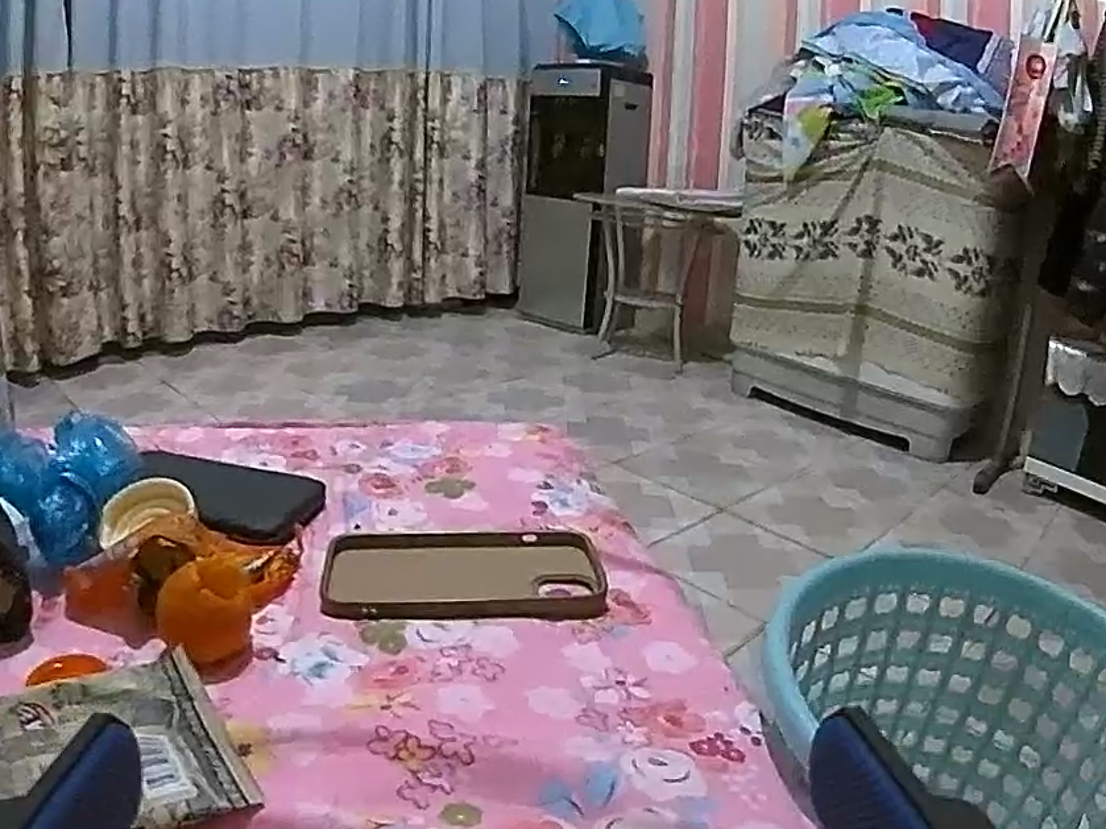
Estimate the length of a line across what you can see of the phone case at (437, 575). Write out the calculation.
Physical size ≈ 15.7 cm
Opposite edges: (320, 577), (605, 574)
Apparent size = √((605 − 320)² + (577 − 574)²) = 285 px
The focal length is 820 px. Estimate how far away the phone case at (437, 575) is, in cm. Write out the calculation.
Depth = focal length × physical size / apparent size = 820 × 15.7 / 285 = 45.2 cm
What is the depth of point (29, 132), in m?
2.01
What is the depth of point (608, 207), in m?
2.78
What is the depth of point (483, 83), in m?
2.93
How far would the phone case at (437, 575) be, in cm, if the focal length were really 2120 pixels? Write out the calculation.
Depth = focal length × physical size / apparent size = 2120 × 15.7 / 285 = 116.8 cm
